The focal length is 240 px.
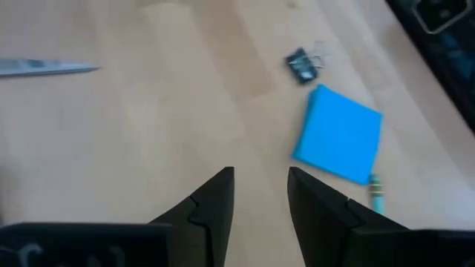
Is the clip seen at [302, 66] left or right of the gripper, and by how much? Right: 52 millimetres.
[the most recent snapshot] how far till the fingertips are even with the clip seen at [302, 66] Approx. 158 millimetres.
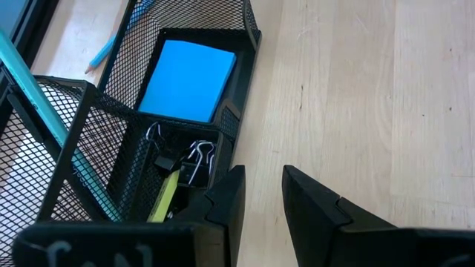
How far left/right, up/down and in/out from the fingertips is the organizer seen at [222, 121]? Left: 22 millimetres, up: 7 millimetres, forward: 68 millimetres.
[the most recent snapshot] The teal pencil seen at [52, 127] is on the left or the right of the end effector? Left.
